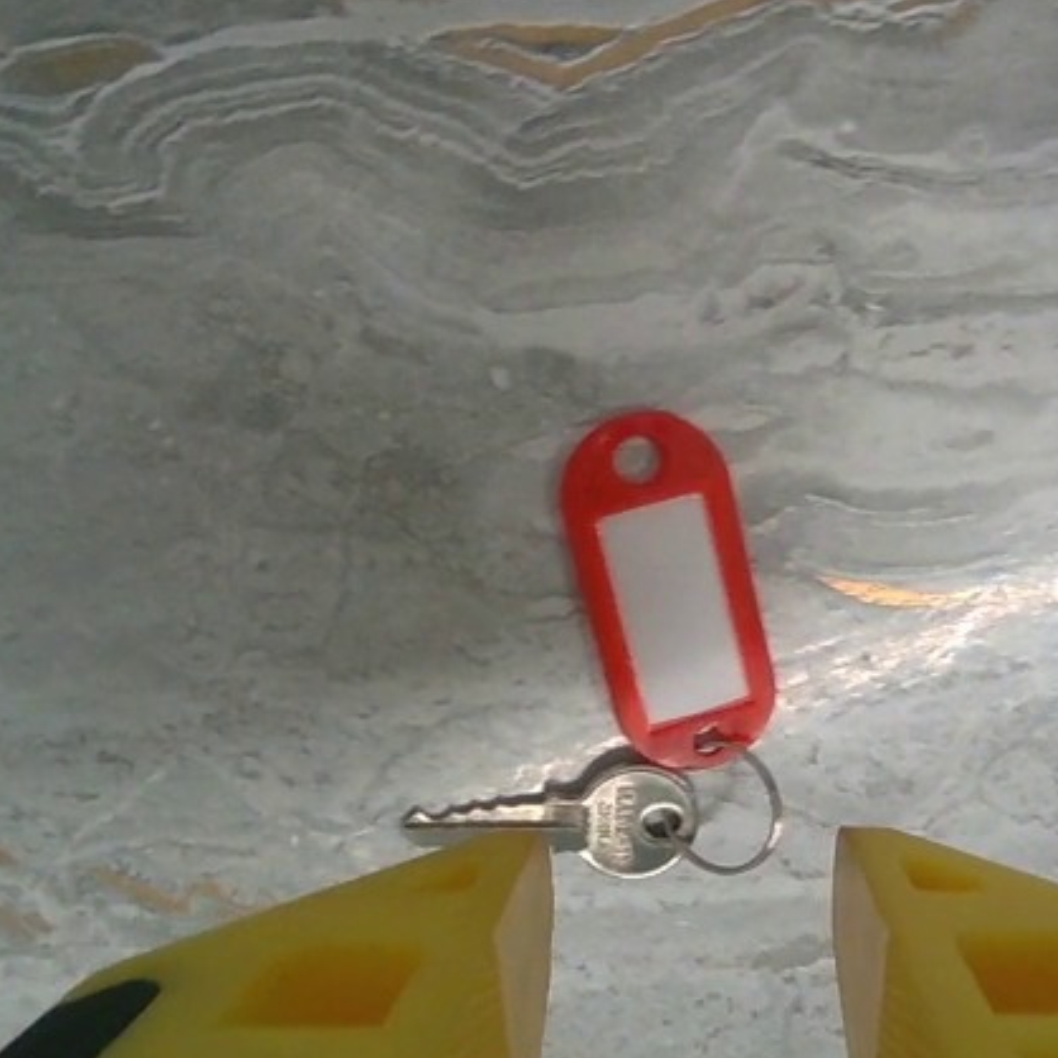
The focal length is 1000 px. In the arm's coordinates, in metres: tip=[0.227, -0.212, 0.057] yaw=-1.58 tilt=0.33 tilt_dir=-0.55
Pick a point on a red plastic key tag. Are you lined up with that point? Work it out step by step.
Red plastic key tag: pixel (654, 530)
Going straight down, the gripper lands at: (635, 722)
Gap right in the image ≈ 0.003 m
Gap up in the image ≈ 0.026 m
Image right, in the arm's axes = (cos(yaw), sin(yaw)) = (cos(-1.58), sin(-1.58)) = (-0.009, -1.000)
Image up, in the arm's axes = (-sin(yaw), cos(yaw)) = (1.000, -0.009)
Move = gap right × image right + gap up × image up = 0.003 × (-0.009, -1.000) + 0.026 × (1.000, -0.009) = (0.026, -0.003) m
Target = tip + move = (0.227, -0.212) + (0.026, -0.003) = (0.253, -0.215) m
Distance to move = √(0.026² + (-0.003)²) = 0.026 m
Lined up (within 0.02 m)? 0.026 ≥ 0.02, so no
